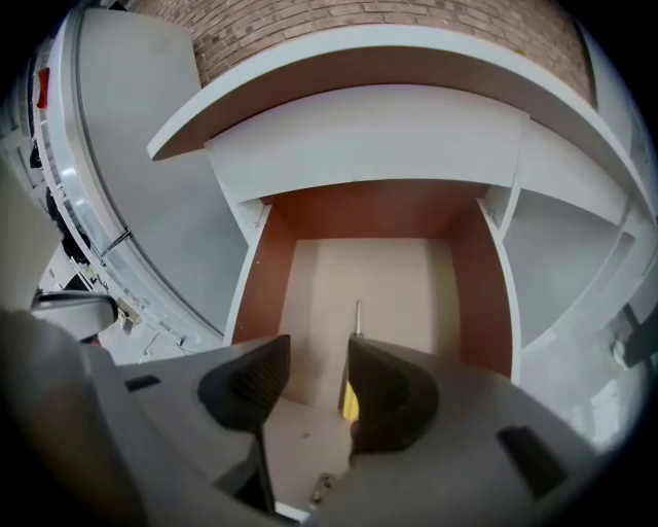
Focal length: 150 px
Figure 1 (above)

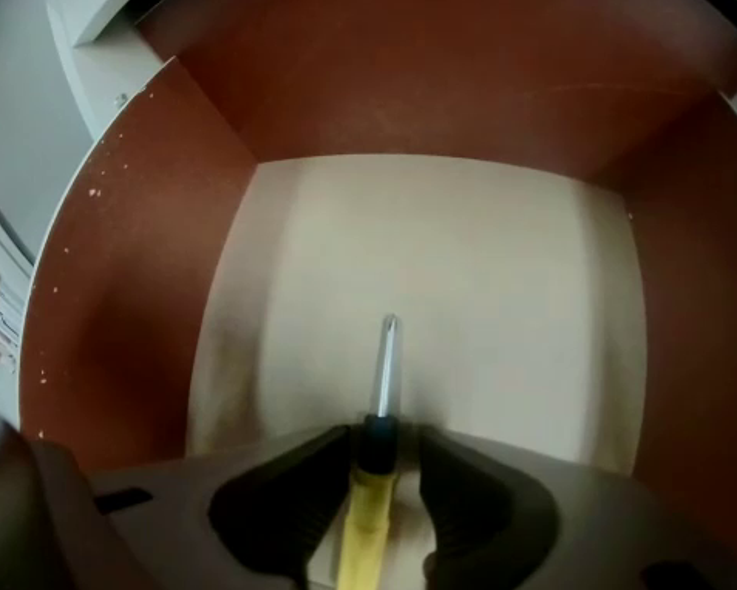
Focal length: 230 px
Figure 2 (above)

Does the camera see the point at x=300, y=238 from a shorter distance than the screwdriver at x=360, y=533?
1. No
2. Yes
1
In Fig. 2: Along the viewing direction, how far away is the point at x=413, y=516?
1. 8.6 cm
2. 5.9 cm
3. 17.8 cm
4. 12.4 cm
1
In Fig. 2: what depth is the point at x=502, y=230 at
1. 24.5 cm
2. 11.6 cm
2
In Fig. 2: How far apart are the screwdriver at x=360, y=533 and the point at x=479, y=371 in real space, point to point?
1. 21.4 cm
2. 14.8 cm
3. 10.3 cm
3
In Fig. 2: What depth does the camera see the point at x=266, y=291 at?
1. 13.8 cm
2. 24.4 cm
1
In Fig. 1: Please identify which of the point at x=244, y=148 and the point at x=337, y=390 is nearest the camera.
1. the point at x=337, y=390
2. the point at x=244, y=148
2
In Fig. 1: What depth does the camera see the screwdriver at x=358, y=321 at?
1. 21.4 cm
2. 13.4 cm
1
